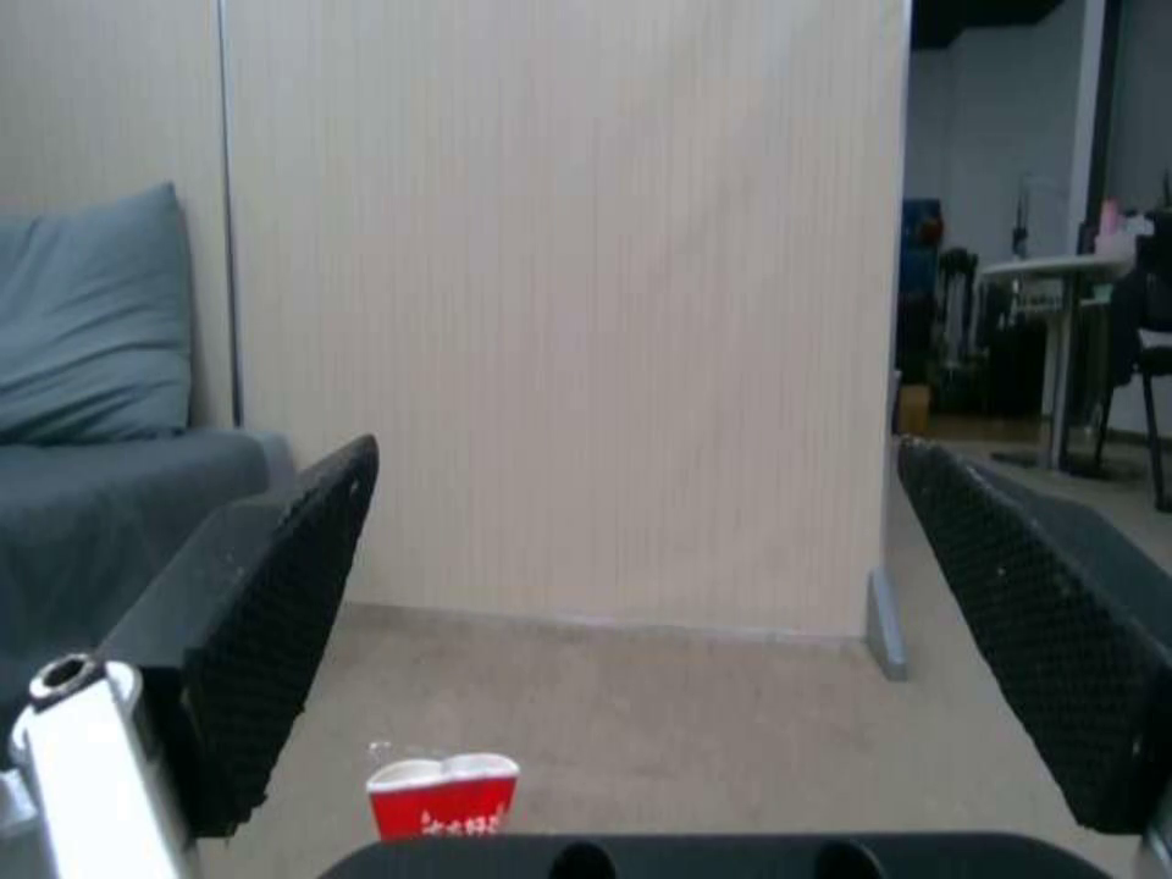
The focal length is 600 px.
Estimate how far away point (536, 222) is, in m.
1.150
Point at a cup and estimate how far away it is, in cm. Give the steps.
Pixel: (442, 795)
Opposite edges: (369, 800), (515, 790)
Size in the image = √((515 − 369)² + (800 − 790)²) = 146 px
True size ≈ 14.0 cm
Distance = focal length × true size / size in the image = 600 × 14.0 / 146 = 57.5 cm
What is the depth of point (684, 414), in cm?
117.2
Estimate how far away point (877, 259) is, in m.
1.094
